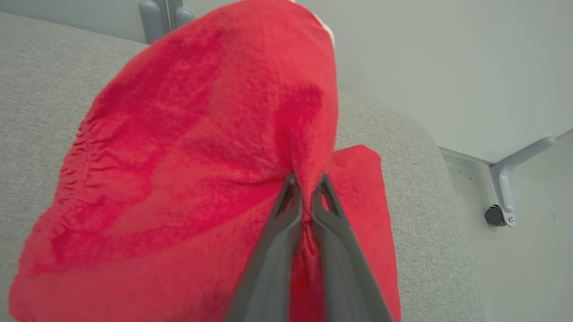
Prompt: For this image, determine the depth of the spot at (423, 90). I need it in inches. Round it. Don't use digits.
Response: twenty-four inches

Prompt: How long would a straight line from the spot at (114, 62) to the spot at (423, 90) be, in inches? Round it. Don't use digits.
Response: twenty-five inches

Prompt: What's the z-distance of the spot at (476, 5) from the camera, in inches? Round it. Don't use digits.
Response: seventeen inches

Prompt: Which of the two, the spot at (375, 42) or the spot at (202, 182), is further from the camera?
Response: the spot at (375, 42)

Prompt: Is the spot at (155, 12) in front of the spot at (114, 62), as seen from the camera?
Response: no

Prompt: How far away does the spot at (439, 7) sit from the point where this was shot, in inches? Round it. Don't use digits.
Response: eighteen inches

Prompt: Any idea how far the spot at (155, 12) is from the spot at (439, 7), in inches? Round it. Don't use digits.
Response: twenty-one inches

